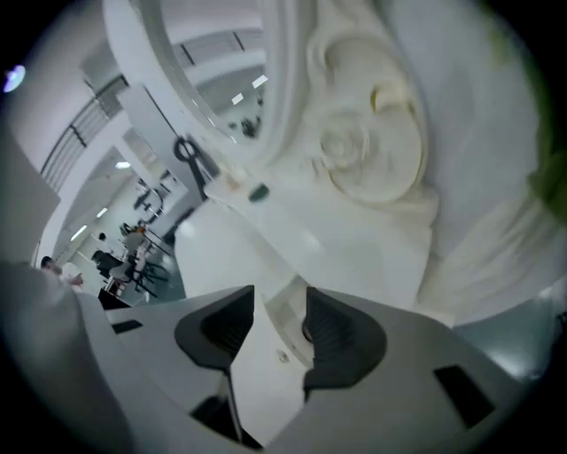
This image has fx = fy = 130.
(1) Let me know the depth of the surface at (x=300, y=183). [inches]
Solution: ~10.3 inches.
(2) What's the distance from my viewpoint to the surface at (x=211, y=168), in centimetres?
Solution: ~85.6 centimetres.
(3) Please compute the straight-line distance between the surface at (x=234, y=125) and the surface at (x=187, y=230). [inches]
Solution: ~21.5 inches.
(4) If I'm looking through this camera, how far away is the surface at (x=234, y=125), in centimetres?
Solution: ~31.1 centimetres.
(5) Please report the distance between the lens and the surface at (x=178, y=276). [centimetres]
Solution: ~163.8 centimetres.
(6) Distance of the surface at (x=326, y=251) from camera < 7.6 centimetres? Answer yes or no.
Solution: No.
